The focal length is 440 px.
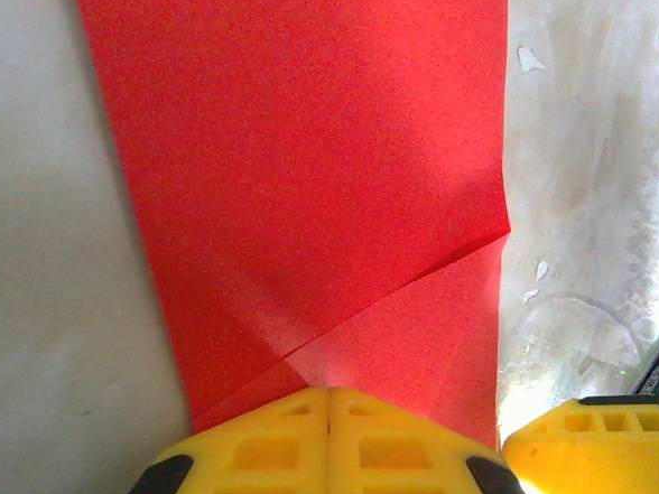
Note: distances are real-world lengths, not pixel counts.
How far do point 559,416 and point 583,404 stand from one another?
0.011m

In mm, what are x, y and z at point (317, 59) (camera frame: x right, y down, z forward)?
(-2, -32, 75)

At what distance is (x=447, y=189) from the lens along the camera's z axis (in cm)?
10.8

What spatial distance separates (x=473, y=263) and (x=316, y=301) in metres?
0.056

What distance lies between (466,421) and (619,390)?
197 millimetres

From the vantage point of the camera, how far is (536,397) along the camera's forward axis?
0.181 meters

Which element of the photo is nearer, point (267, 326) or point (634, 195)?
point (267, 326)

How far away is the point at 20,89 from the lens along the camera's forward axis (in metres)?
0.049

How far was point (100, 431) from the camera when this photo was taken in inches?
2.51

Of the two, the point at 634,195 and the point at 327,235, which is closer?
the point at 327,235

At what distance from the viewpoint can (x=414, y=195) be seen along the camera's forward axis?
10.0cm

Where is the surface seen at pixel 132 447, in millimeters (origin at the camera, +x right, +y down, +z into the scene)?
(-31, 31, 68)

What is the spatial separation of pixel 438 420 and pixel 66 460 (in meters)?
0.099

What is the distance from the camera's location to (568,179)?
0.156 meters

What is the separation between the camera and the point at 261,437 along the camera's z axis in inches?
2.79

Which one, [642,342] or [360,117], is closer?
[360,117]

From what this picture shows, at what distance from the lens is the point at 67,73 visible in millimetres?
52

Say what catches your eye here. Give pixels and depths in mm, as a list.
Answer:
- red paper [308,167]: 79 mm
